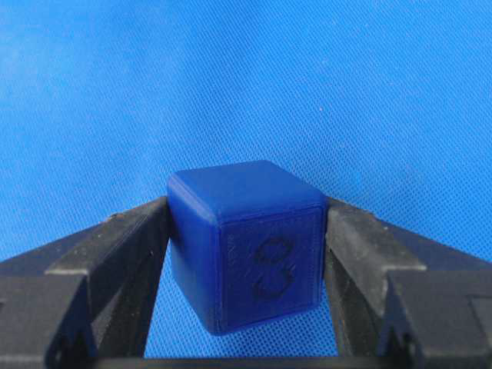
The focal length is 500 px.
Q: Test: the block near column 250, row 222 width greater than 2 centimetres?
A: yes
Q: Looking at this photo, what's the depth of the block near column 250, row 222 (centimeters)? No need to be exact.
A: about 12 centimetres
